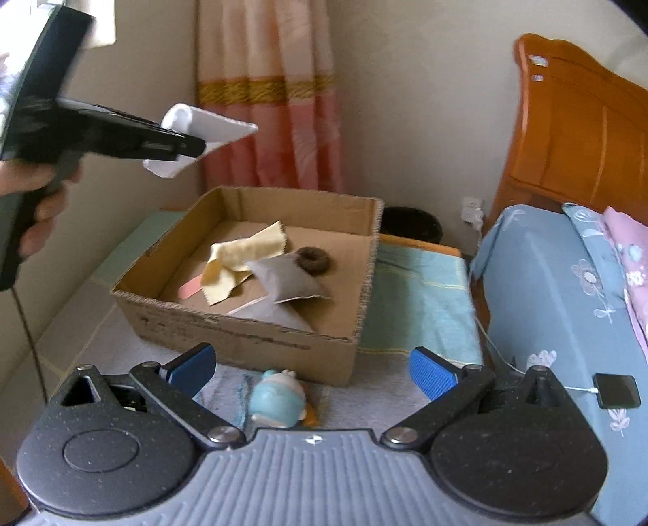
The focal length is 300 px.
Prompt: The yellow cloth at 242,251 is how far from the camera? In centimetres, please. No need to be exact. Answer in JSON.
Response: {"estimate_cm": 37}

Prompt: Compare the black bin at 409,225 with the white cloth at 210,130: which one is closer to the camera? Answer in JSON.
Response: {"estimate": "white cloth"}

Prompt: I want to know how far the teal blanket at 417,291 is from the camera. In centimetres, please. No need to be exact. Answer in JSON.
Response: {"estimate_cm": 37}

Prompt: Which is the more distant of the surface at 484,311 and the wall plug at 472,211? Answer in JSON.
Response: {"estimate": "wall plug at 472,211"}

